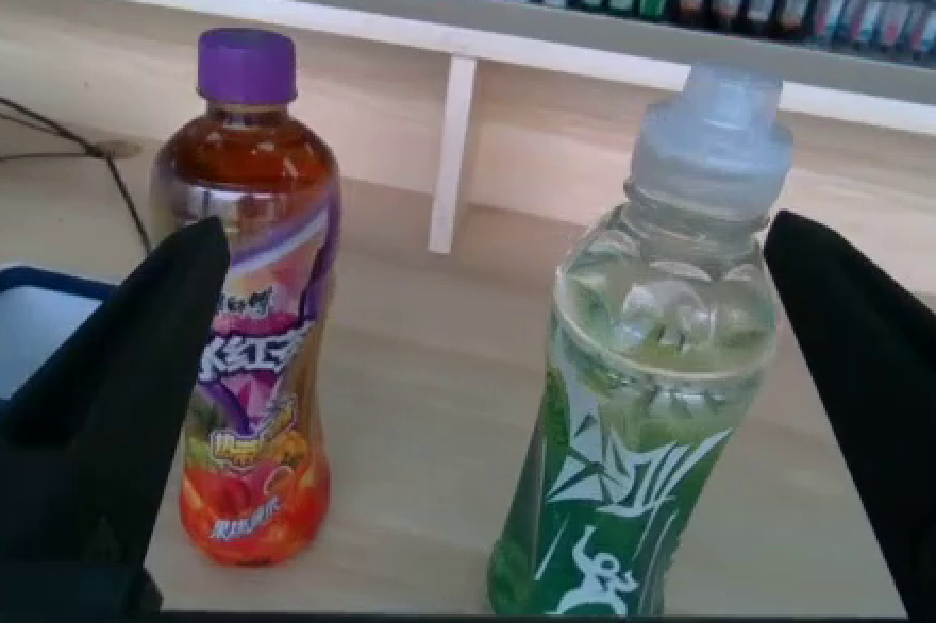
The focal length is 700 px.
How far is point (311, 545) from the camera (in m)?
0.307
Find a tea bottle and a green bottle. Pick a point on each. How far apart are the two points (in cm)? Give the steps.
Tea bottle: pixel (252, 309), depth ≈ 21.7 cm
Green bottle: pixel (637, 413), depth ≈ 18.1 cm
Offset across the image ≈ 11.3 cm
Depth offset = 21.7 - 18.1 = 3.6 cm
Total distance = sqrt(offset across the image^2 + depth offset^2) = sqrt(11.3^2 + 3.6^2) = 11.9 cm
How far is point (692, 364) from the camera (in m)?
0.172
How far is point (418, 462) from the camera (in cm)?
35.3
